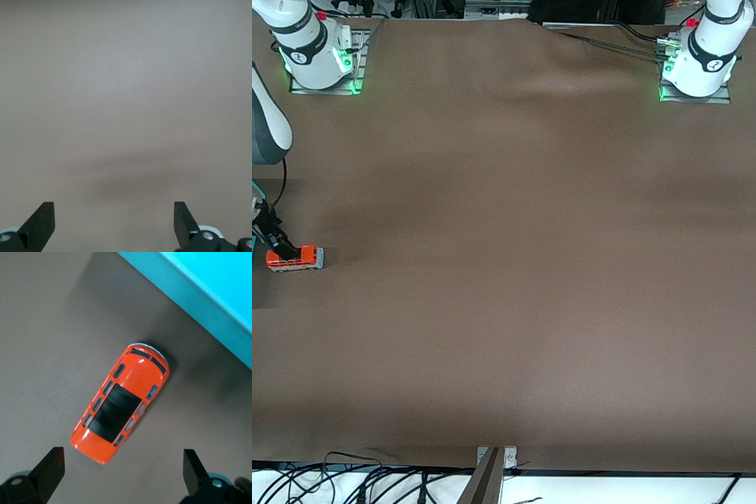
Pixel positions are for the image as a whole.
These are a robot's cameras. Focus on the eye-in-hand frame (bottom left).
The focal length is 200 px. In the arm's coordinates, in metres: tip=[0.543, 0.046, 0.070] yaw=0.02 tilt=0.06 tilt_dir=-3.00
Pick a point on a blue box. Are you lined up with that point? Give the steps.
Blue box: pixel (232, 320)
Going straight down, the gripper lands at: (128, 438)
Error right in the picture: about 0.071 m
Error up in the picture: about 0.099 m
Picture right, in the arm's axes = (cos(yaw), sin(yaw)) = (cos(0.02), sin(0.02)) = (1.000, 0.020)
Picture up, in the arm's axes = (-sin(yaw), cos(yaw)) = (-0.020, 1.000)
Move = error right * picture right + error up * picture up = 0.071 * (1.000, 0.020) + 0.099 * (-0.020, 1.000) = (0.069, 0.100) m
New position = tip + move = (0.543, 0.046) + (0.069, 0.100) = (0.612, 0.146) m
Length of the move = sqrt(0.069^2 + 0.100^2) = 0.121 m
Lined up (within 0.02 m)? 0.121 >= 0.02, so no
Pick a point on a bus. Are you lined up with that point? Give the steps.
Bus: pixel (121, 404)
Going straight down, the gripper lands at: (128, 438)
Error right in the picture: about -0.005 m
Error up in the picture: about 0.035 m
Picture right, in the arm's axes = (cos(yaw), sin(yaw)) = (cos(0.02), sin(0.02)) = (1.000, 0.020)
Picture up, in the arm's axes = (-sin(yaw), cos(yaw)) = (-0.020, 1.000)
Move = error right * picture right + error up * picture up = -0.005 * (1.000, 0.020) + 0.035 * (-0.020, 1.000) = (-0.006, 0.035) m
New position = tip + move = (0.543, 0.046) + (-0.006, 0.035) = (0.537, 0.081) m
Length of the move = sqrt((-0.006)^2 + 0.035^2) = 0.036 m
Lined up (within 0.02 m)? 0.036 >= 0.02, so no
